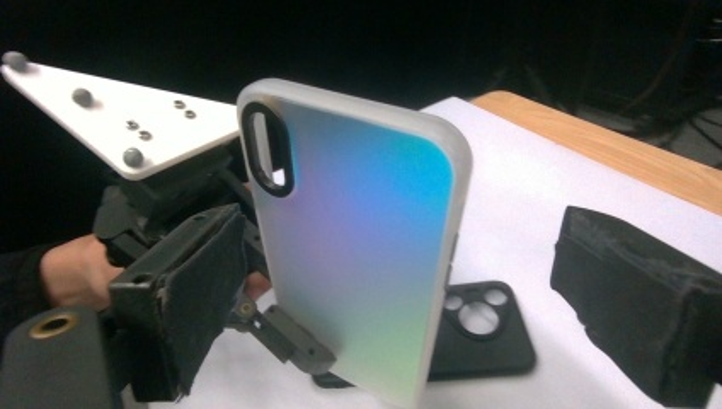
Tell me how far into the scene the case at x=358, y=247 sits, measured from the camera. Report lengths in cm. 12.6 centimetres
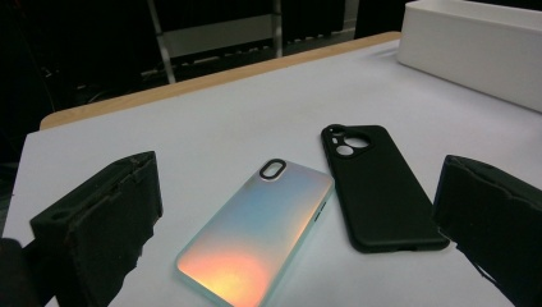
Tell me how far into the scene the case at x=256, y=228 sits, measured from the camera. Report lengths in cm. 22.5 centimetres
